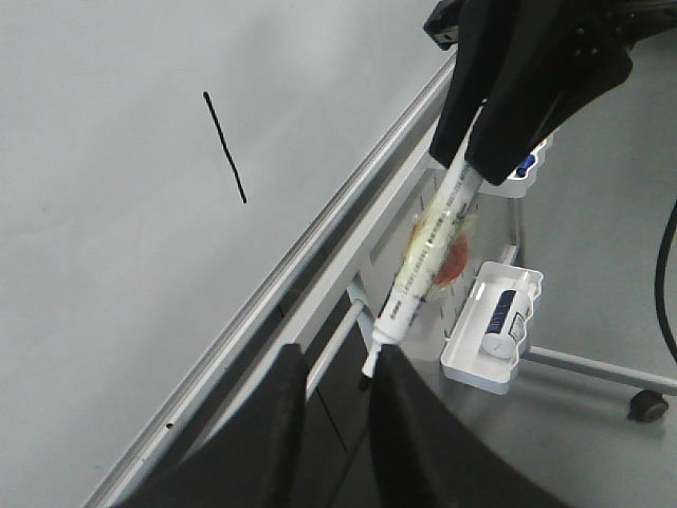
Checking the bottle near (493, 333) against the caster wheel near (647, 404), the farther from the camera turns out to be the caster wheel.
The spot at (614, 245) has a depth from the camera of 51.9 inches.
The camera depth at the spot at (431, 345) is 24.1 inches.
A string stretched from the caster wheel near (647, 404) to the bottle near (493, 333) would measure 21.2 inches.
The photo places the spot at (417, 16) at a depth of 17.7 inches.
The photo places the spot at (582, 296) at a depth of 48.2 inches.
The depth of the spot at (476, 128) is 8.0 inches.
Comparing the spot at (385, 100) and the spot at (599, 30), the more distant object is the spot at (385, 100).
